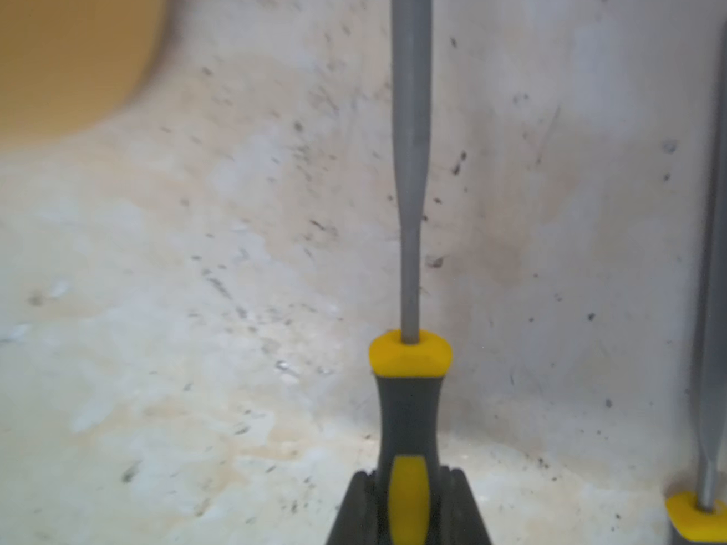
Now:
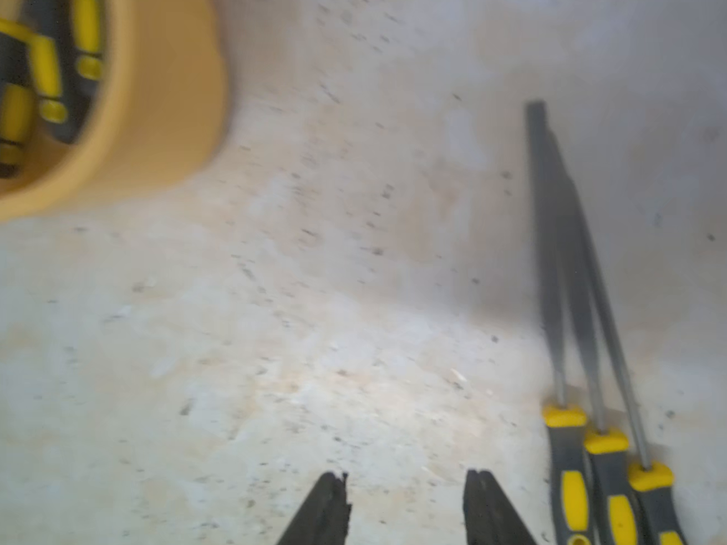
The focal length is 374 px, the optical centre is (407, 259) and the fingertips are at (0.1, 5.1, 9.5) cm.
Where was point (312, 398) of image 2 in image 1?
[320, 469]
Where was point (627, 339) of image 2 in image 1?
out of view
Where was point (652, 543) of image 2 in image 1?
out of view
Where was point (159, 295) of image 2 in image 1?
[74, 311]
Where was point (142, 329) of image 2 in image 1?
[50, 360]
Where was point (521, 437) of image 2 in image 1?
[627, 533]
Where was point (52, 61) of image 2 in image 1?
out of view
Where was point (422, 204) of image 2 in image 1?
[518, 189]
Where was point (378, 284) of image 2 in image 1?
[431, 313]
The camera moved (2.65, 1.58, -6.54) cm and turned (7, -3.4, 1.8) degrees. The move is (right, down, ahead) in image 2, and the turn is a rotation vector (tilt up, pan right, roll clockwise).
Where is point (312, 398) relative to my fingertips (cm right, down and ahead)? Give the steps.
In image 1: (320, 469)
Lens distortion: small
With the camera's turn undone = (320, 469) rotated by (-7, 3.4, -1.8) degrees = (345, 533)
Disparity in y = 533 − 398 = 135 px
Pixels from centre = 533 − 259 = 274 px
Depth = (focal length × move down − pixels from centre × move ahead) ÷ disparity = (374 × 1.58 − 274 × (-6.54)) ÷ 135 = (590.92 − (-1791.96)) ÷ 135 = 2382.88 ÷ 135 = 17.7 cm
Right of the camera ≈ -4.5 cm
Down from the camera ≈ 6.1 cm
From the fingertips = (right, down, depth) − fingertips = (-4.5, 6.1, 17.7) − (0.1, 5.1, 9.5) = (-4.6, 1.0, 8.2) cm
Between the fingers? no
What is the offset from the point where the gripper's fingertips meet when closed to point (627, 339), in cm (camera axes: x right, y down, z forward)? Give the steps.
In image 1: out of view, so can't triangulate
Estimated depth ≈ 15.4 cm
Right of the camera ≈ 9.1 cm
Down from the camera ≈ 3.1 cm
From the fingertips = (right, down, depth) − fingertips = (9.1, 3.1, 15.4) − (0.1, 5.1, 9.5) = (9.0, -2.0, 5.9) cm
Between the fingers? no
